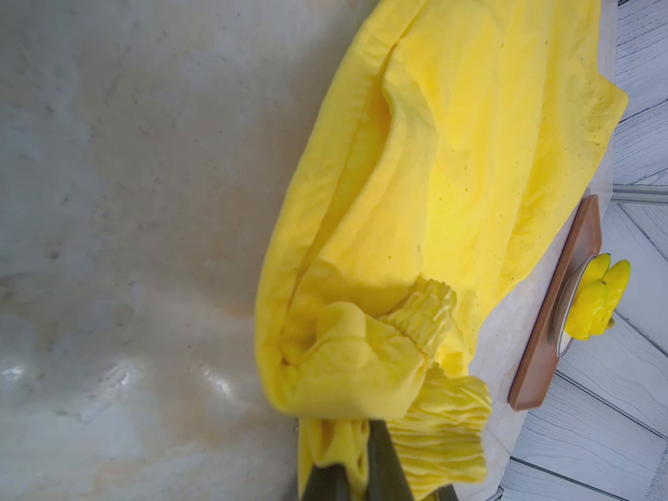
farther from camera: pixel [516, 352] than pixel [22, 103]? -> yep
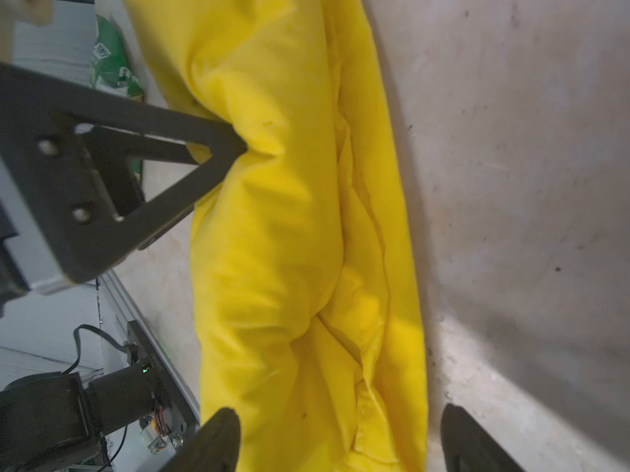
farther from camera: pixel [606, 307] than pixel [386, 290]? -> nope
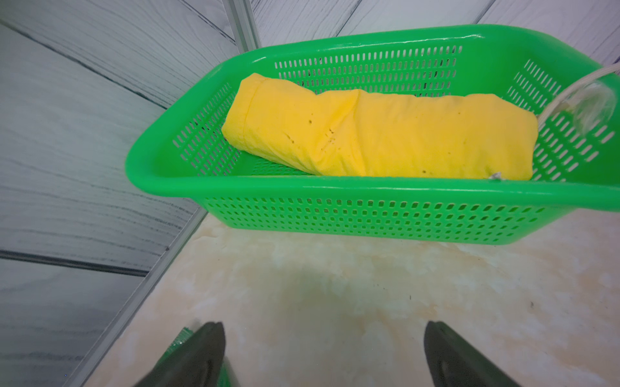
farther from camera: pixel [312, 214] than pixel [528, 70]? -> nope
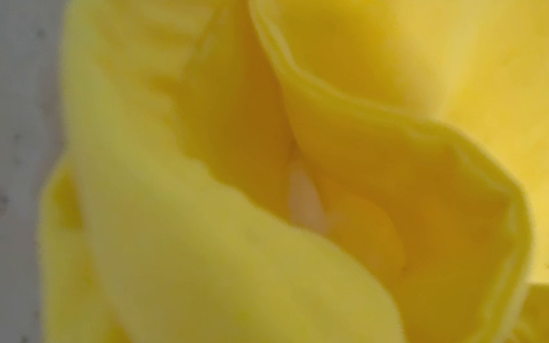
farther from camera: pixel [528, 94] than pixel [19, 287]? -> yep
